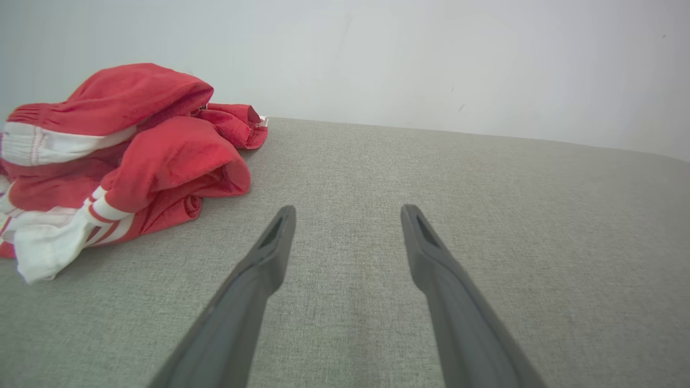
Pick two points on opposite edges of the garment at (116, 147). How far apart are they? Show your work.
Actual size ≈ 12.4 cm
Edges: (87, 79), (152, 232)
Apparent size = √((152 − 87)² + (232 − 79)²) = 166 px
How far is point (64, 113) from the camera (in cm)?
15.3
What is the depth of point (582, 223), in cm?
25.7
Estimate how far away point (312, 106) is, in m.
0.603
